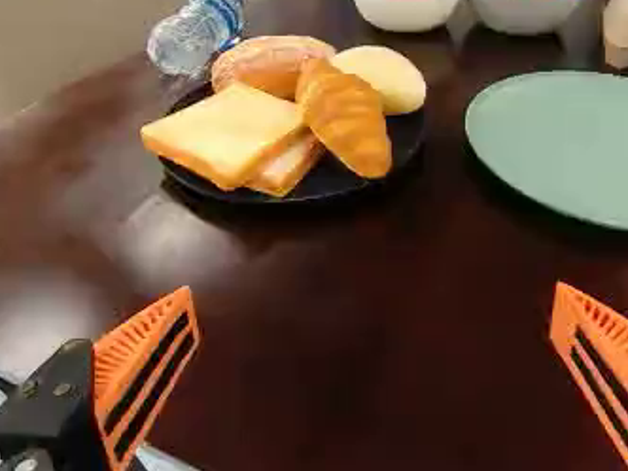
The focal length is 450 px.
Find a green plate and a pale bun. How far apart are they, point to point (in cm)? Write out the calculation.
Green plate: pixel (621, 148), depth ≈ 41.0 cm
Pale bun: pixel (388, 76), depth ≈ 43.5 cm
Gap across the image ≈ 22.3 cm
Depth gap = 43.5 - 41.0 = 2.5 cm
Straight-line distance = √(gap across the image² + depth gap²) = √(22.3² + 2.5²) = 22.4 cm
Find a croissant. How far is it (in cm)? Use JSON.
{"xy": [348, 120], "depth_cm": 35.5}
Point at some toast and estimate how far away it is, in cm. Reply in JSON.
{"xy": [226, 131], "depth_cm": 37.5}
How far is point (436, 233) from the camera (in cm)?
33.9
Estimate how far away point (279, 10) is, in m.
0.72
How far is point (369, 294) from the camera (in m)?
0.30
